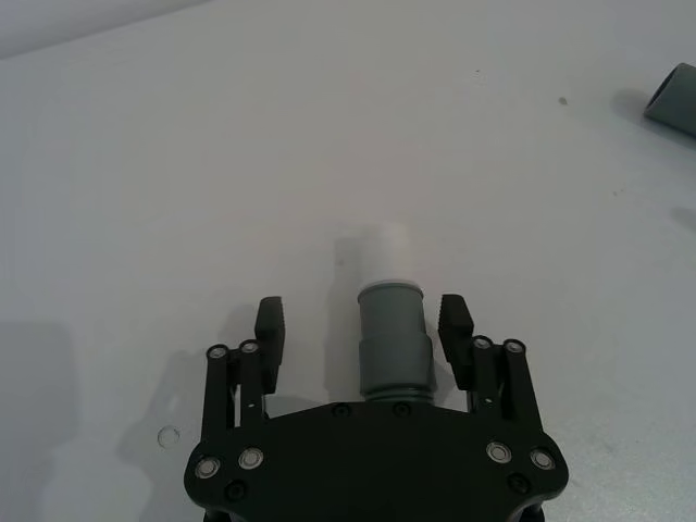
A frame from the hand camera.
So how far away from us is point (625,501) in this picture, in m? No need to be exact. 0.15 m
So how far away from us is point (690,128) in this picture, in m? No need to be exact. 0.24 m
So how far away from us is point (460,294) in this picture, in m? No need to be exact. 0.18 m
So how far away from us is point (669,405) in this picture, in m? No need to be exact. 0.17 m
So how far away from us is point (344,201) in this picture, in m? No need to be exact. 0.21 m
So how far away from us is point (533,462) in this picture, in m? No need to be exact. 0.10 m
